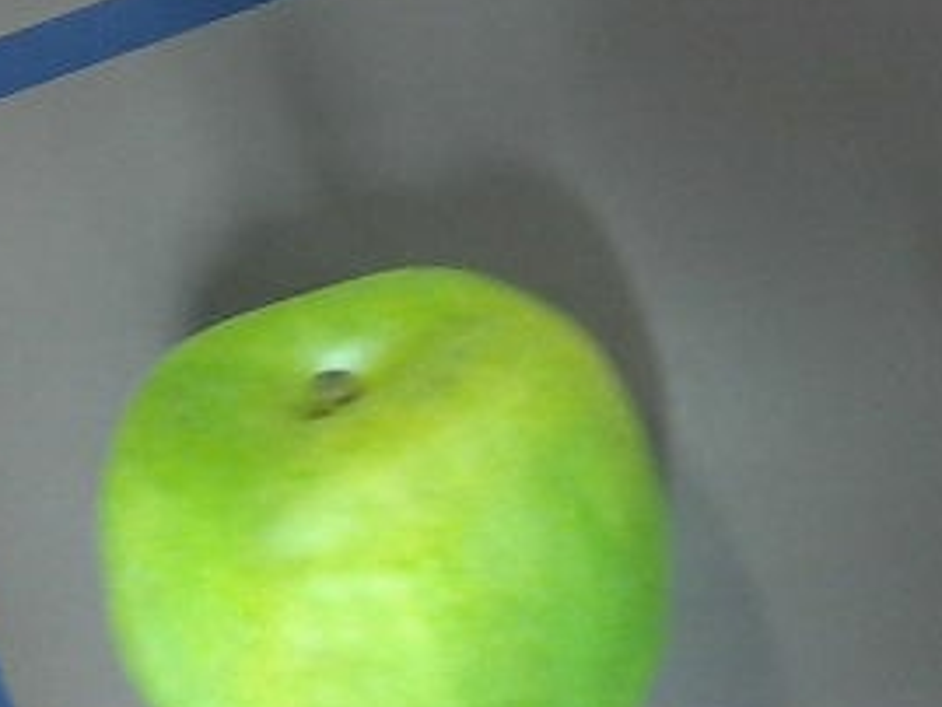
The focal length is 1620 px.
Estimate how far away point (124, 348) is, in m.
0.283
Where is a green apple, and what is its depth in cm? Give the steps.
Position in the image: (386, 502)
Opposite edges: (114, 632), (660, 495)
Span in pixels = √((660 - 114)² + (632 - 495)²) = 563 px
Real span ≈ 8.0 cm
Depth = focal length × real span / span in pixels = 1620 × 8.0 / 563 = 23.0 cm
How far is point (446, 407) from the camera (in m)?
0.221
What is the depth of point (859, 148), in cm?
26.6
